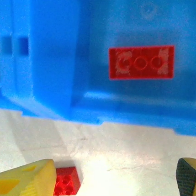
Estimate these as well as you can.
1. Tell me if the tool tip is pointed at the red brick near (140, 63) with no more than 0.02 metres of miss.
No.
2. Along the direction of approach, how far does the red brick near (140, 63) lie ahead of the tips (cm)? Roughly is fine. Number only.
11
